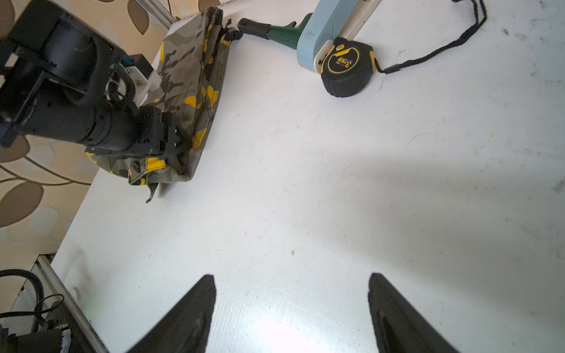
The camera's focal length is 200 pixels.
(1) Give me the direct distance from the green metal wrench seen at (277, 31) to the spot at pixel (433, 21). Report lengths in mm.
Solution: 228 millimeters.
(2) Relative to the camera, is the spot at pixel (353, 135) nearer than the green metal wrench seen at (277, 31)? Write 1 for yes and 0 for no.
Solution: 1
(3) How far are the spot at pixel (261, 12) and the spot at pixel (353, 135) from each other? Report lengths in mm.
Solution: 362 millimeters.
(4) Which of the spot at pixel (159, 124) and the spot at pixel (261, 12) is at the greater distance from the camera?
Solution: The spot at pixel (261, 12).
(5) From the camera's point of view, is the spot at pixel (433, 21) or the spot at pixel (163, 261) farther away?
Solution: The spot at pixel (163, 261).
